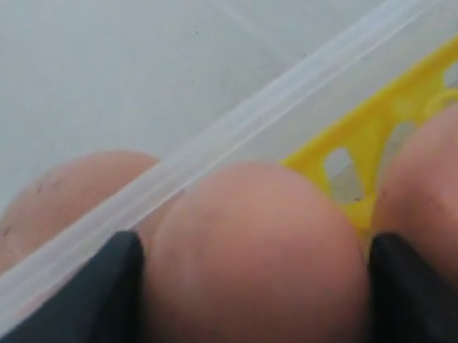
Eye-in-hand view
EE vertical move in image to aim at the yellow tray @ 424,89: up
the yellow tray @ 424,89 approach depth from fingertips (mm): 65
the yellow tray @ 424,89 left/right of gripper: right
